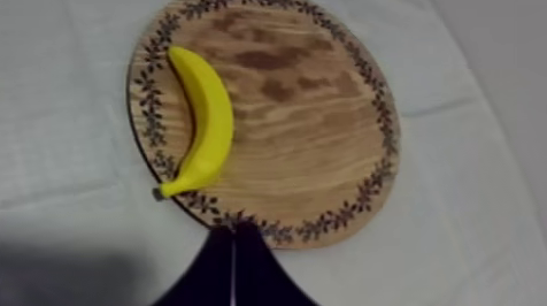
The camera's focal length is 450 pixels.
Operator: How far does the camera sit from the spot at (428,51)? Reply in plain English.
Robot: The depth is 59.4cm.
Operator: How far does the camera sit from the spot at (289,33)? Reply in plain English.
Robot: The depth is 49.3cm.
Operator: How far does the camera sit from the spot at (49,36)? Reply in plain English.
Robot: The depth is 37.4cm.
